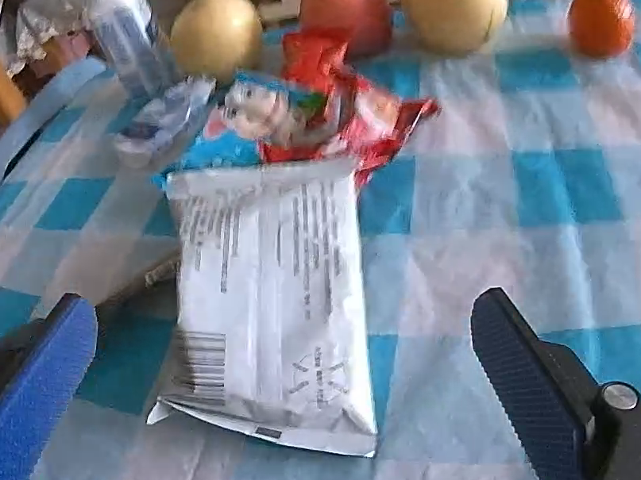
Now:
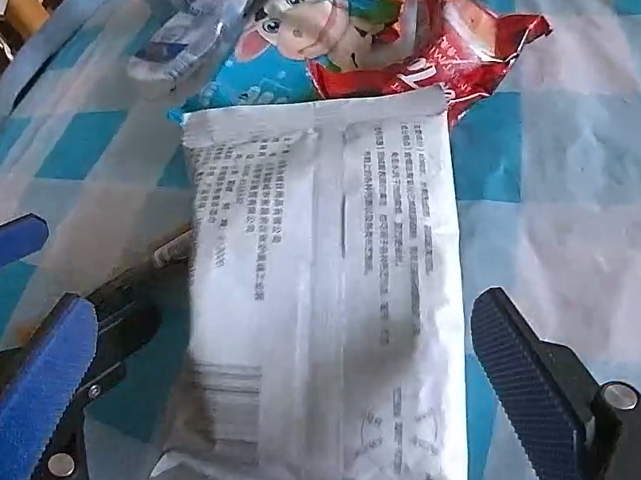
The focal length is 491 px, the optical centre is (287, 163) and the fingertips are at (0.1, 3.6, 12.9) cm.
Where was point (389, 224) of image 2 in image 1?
[310, 245]
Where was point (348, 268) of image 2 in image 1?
[282, 273]
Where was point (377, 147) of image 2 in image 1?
[303, 195]
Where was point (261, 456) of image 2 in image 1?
[227, 396]
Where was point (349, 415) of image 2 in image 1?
[285, 366]
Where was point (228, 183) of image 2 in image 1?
[201, 220]
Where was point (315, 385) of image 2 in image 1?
[262, 348]
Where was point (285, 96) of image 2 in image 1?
[240, 164]
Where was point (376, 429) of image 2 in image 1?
[304, 375]
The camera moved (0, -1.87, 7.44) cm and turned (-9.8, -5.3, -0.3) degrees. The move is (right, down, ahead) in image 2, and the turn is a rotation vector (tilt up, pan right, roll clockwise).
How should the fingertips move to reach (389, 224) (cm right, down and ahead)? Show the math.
In image 1: (310, 245)
Lens distortion: small
With the camera's turn undone = (310, 245) rotated by (9.8, 5.3, 0.3) degrees = (355, 161)
Shift in y = 161 - 224 = -63 px
Pixels from centre = 161 - 163 = -2 px
Depth = (focal length · move down - pixels from centre · move ahead) / shift = (491 · (-1.87) - (-2) · 7.44) / (-63) = (-918.17 - (-14.88)) / (-63) = -903.29 / (-63) = 14.3 cm
Right of the camera = (x - centre x) · depth / focal length = (389 - 287) · 14.3 / 491 = 3.0 cm
Down from the camera = (y - centre y) · depth / focal length = (224 - 163) · 14.3 / 491 = 1.8 cm
Offset = (right, down, depth) - fingertips = (3.0, 1.8, 14.3) - (0.1, 3.6, 12.9) = (2.9, -1.8, 1.4) cm
Between the fingers? no
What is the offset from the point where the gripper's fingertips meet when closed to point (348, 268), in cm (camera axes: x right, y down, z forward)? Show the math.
In image 1: (282, 273)
Lens distortion: small
With the camera's turn undone = (282, 273) rotated by (9.8, 5.3, 0.3) degrees = (327, 187)
Shift in y = 187 - 268 = -81 px
Pixels from centre = 187 - 163 = 24 px
Depth = (focal length · move down - pixels from centre · move ahead) / shift = (491 · (-1.87) - 24 · 7.44) / (-81) = (-918.17 - 178.56) / (-81) = -1096.73 / (-81) = 13.5 cm
Right of the camera = (x - centre x) · depth / focal length = (348 - 287) · 13.5 / 491 = 1.7 cm
Down from the camera = (y - centre y) · depth / focal length = (268 - 163) · 13.5 / 491 = 2.9 cm
Offset = (right, down, depth) - fingertips = (1.7, 2.9, 13.5) - (0.1, 3.6, 12.9) = (1.6, -0.7, 0.6) cm
Between the fingers? maybe
